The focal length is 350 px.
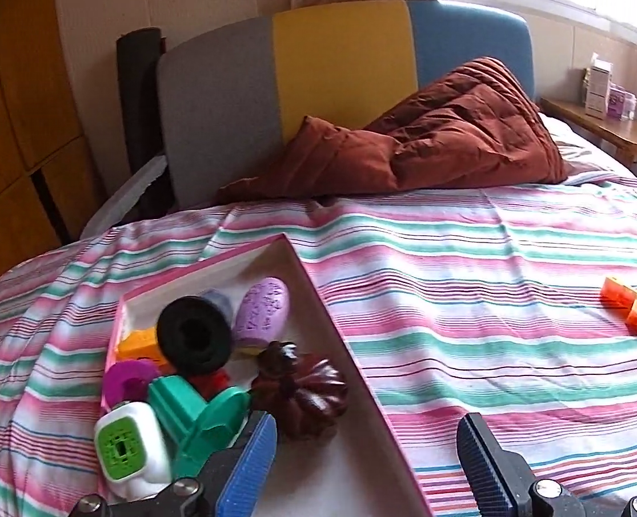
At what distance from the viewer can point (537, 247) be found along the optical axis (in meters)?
0.34

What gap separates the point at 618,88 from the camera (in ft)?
2.93

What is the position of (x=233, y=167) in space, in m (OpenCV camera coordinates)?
(-0.254, -0.277, 1.008)

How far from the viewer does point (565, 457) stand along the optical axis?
0.15m

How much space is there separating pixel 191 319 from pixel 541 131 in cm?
59.4

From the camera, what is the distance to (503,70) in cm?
57.6

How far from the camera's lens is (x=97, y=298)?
39.4cm

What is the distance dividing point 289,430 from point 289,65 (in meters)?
0.95

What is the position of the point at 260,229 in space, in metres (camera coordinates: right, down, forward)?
(-0.072, -0.037, 0.432)

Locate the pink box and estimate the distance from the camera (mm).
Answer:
(397,474), 166 mm

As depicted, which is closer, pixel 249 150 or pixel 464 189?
pixel 464 189

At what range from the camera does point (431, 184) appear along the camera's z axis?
17.75 inches

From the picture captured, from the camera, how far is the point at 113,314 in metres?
0.36

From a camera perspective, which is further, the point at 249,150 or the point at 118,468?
the point at 249,150

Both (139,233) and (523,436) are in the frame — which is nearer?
(523,436)

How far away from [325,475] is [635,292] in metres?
0.32

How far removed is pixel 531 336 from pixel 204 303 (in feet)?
0.82

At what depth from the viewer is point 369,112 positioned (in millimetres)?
912
